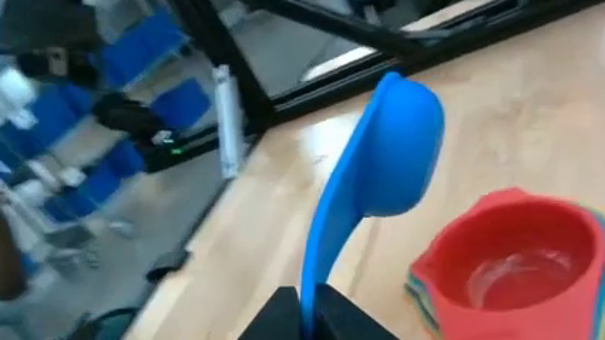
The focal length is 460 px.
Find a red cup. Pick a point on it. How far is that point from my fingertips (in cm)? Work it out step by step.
Where the fingertips would meet: at (295, 304), depth ≈ 10.9 cm
Red cup: at (510, 266), depth ≈ 18.6 cm
Forward = object depth - fingertip depth = 18.6 - 10.9 = 7.7 cm
Right of the fingertips ≈ 9.4 cm
Down from the fingertips ≈ -0.2 cm
Straight-line distance = √(forward² + right² + down²) = √(7.7² + 9.4² + (-0.2)²) = 12.2 cm
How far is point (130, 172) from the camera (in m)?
3.427
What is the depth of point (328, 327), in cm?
8.2
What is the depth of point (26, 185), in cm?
306.3
